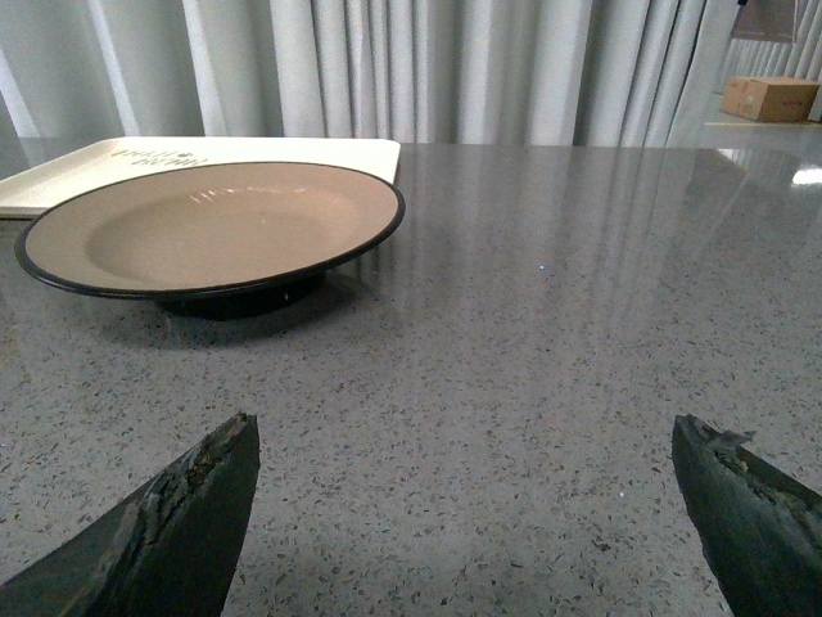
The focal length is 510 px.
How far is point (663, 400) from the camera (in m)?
0.245
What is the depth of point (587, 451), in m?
0.216
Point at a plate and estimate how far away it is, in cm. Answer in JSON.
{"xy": [215, 230], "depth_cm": 37.8}
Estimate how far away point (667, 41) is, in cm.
64.1
